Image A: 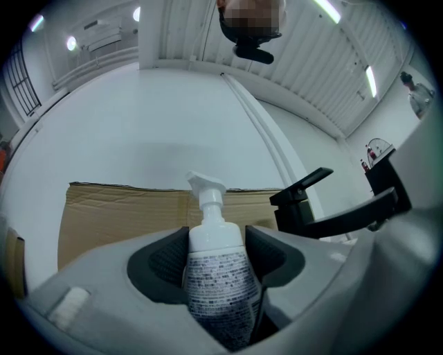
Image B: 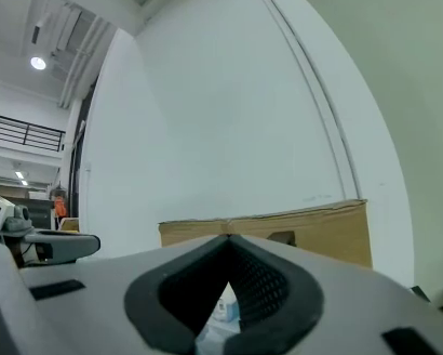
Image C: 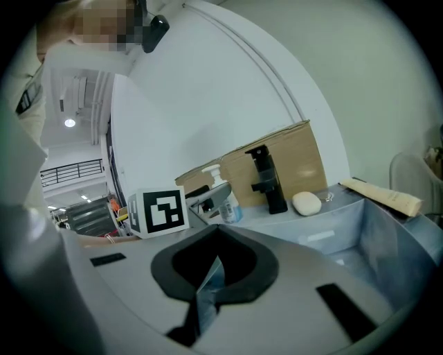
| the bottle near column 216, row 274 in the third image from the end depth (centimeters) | 5 |
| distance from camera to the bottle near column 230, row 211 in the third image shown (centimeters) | 27 |
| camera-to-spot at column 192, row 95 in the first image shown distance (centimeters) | 49 |
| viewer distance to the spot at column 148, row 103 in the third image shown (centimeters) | 61 |
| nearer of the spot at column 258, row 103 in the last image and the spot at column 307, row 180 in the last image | spot at column 307, row 180 in the last image |
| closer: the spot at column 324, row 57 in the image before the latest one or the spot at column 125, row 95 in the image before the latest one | spot at column 324, row 57 in the image before the latest one |
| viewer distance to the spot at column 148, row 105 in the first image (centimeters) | 36 |
